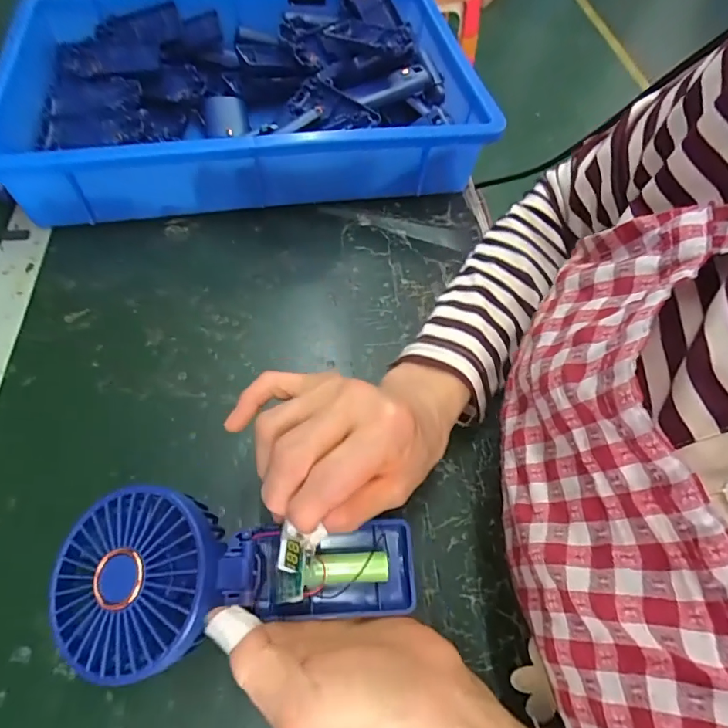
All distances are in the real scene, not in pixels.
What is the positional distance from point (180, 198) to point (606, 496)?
1.278 ft

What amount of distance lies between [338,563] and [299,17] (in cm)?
57.7

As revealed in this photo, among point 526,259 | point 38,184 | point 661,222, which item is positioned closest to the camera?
point 661,222

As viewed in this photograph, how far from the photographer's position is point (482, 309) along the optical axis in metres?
0.309

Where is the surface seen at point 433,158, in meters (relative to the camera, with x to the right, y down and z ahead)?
(0.062, -0.185, 0.425)

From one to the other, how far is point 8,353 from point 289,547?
280 millimetres

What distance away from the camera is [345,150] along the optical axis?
1.287ft

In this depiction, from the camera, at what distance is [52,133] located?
0.425 meters

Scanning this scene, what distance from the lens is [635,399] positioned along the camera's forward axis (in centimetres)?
16.2

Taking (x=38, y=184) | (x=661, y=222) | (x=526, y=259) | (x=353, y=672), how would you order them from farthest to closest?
1. (x=38, y=184)
2. (x=526, y=259)
3. (x=661, y=222)
4. (x=353, y=672)

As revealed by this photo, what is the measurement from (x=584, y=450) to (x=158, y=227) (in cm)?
39.6

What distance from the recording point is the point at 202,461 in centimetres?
32.3

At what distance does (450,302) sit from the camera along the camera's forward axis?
32.4 cm

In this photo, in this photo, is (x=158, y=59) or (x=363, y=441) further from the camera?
(x=158, y=59)

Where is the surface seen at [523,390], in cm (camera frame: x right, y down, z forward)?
(8.1, 1.3, 24.5)

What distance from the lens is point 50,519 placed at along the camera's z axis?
0.956ft

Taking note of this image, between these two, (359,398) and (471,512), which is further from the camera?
(471,512)

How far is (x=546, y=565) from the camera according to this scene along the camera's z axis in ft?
0.656

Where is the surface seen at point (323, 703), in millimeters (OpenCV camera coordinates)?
(-16, 130, 185)

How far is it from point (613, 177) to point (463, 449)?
19.9cm

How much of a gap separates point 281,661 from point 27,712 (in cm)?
16.1

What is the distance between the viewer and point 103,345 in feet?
1.178

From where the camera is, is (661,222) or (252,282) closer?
(661,222)
